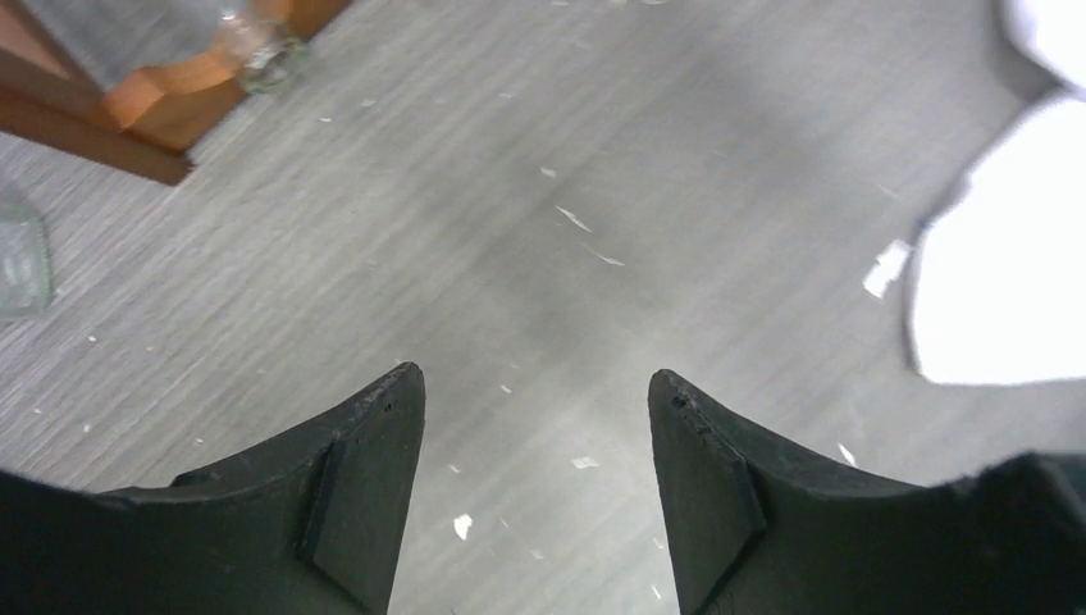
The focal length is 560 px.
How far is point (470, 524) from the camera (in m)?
0.261
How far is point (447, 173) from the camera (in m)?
0.261
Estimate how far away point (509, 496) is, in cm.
26.1
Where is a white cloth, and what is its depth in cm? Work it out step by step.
Position in the image: (996, 319)
Endpoints: (997, 145), (997, 383)
Span in the image = 383 - 145 = 238 px
Physical span ~ 11.1 cm
Depth = focal length * physical span / span in the image = 560 * 11.1 / 238 = 26.1 cm
